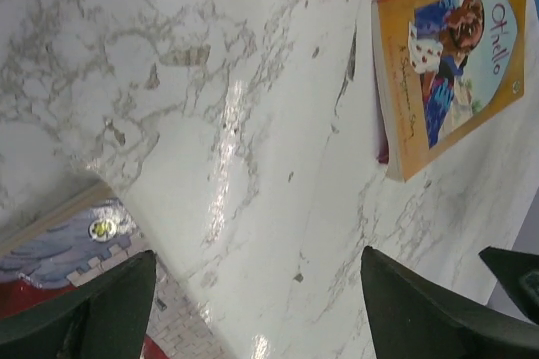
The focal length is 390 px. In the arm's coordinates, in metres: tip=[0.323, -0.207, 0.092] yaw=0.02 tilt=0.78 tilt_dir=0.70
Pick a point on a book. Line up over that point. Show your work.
Book: pixel (448, 35)
Going straight down, the gripper lands at: (164, 197)
Offset right in the picture ≈ 0.235 m
Offset up in the picture ≈ 0.079 m
Picture right, in the arm's axes = (cos(yaw), sin(yaw)) = (cos(0.02), sin(0.02)) = (1.000, 0.020)
Picture up, in the arm's axes = (-sin(yaw), cos(yaw)) = (-0.020, 1.000)
Move = offset right * picture right + offset up * picture up = 0.235 * (1.000, 0.020) + 0.079 * (-0.020, 1.000) = (0.233, 0.084) m
Target = tip + move = (0.323, -0.207) + (0.233, 0.084) = (0.556, -0.123) m
Length of the move = sqrt(0.233^2 + 0.084^2) = 0.248 m
Lined up already (within 0.02 m)? 0.248 >= 0.02, so no
